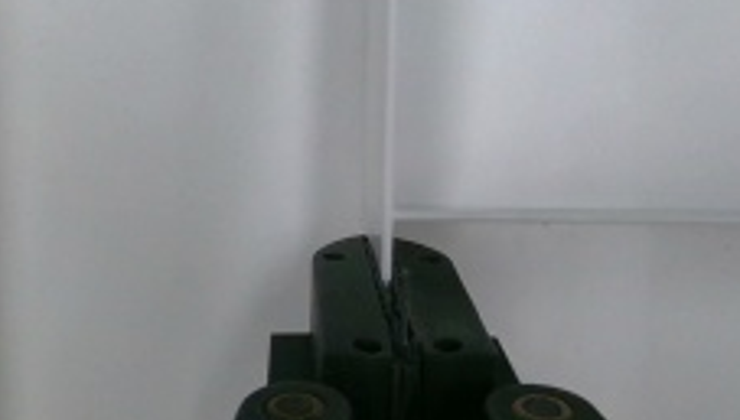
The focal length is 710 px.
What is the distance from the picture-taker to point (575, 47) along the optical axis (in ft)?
0.593

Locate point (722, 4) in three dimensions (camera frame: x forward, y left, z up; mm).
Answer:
(184, -86, 50)

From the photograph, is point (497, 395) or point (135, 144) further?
point (135, 144)

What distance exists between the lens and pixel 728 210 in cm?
18.3

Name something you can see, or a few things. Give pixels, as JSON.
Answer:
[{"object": "divider wall", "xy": [386, 70]}]

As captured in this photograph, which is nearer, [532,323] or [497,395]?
[497,395]

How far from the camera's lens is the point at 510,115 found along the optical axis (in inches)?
7.04

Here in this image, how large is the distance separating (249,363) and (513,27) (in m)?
0.106

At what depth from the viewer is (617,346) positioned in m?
0.182

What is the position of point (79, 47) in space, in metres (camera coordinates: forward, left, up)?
(0.174, 0.072, 0.040)

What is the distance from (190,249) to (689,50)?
0.133 m

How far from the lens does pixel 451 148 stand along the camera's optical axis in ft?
0.582

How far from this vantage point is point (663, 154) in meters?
0.182

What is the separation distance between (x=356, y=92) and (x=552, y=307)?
7.3cm

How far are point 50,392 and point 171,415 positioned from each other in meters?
0.032

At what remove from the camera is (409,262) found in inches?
4.86

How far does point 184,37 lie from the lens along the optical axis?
176 millimetres
